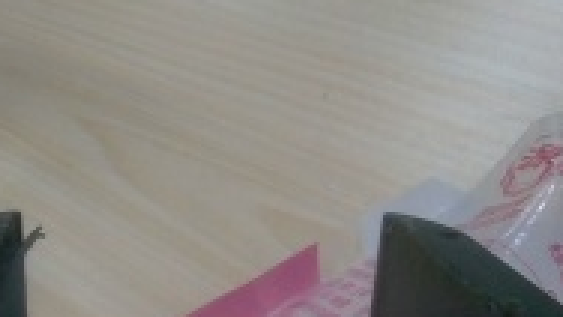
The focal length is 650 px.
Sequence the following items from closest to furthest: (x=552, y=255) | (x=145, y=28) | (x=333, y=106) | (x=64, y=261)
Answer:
1. (x=552, y=255)
2. (x=64, y=261)
3. (x=333, y=106)
4. (x=145, y=28)

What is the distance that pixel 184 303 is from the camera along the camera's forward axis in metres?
0.186

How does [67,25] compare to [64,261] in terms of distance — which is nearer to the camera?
[64,261]

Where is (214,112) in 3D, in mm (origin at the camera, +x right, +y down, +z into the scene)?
(-27, -18, 256)

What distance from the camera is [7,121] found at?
9.67 inches

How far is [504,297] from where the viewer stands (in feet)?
0.256

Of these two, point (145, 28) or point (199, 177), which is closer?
point (199, 177)

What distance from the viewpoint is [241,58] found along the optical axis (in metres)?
0.286

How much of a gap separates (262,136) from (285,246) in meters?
0.056

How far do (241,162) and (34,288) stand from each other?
8.6 cm

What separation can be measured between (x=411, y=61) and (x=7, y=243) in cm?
22.9

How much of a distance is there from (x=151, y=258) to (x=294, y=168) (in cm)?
6.4

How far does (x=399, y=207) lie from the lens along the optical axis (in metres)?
0.222

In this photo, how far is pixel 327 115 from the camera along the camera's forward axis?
25.9 centimetres

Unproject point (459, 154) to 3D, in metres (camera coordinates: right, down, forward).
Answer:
(0.060, -0.001, 0.247)

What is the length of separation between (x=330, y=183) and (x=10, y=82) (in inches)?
5.59

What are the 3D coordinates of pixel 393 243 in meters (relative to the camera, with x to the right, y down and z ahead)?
(0.016, 0.013, 0.099)

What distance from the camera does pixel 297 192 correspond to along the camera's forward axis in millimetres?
225

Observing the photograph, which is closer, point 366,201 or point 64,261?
point 64,261

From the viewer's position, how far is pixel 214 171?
9.07 inches

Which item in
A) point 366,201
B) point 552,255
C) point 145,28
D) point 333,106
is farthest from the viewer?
point 145,28

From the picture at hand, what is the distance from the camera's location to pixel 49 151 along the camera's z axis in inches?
9.17

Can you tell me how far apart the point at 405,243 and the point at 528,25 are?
24.5cm
